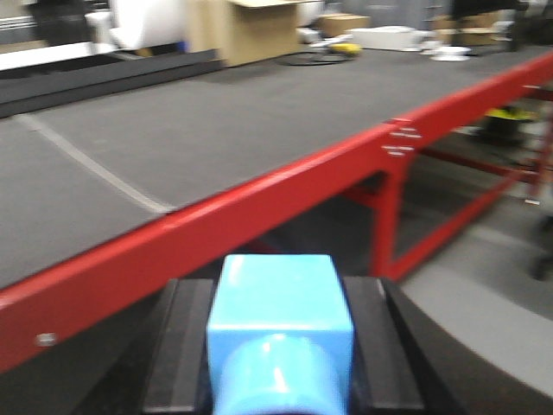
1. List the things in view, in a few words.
Blue object, gripper fingers, red-framed table, cardboard boxes, cable
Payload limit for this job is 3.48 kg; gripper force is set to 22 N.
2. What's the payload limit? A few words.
3.48 kg
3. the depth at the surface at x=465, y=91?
It's roughly 1.28 metres from the lens.
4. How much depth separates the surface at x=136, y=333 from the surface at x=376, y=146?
The surface at x=376, y=146 is farther by 0.91 metres.
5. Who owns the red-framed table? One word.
Unknown
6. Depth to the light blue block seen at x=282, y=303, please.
0.10 metres.
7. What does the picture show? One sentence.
A glossy light blue object sits between dark gripper fingers in front of a long red-framed table with a dark grey top and boxes on it.
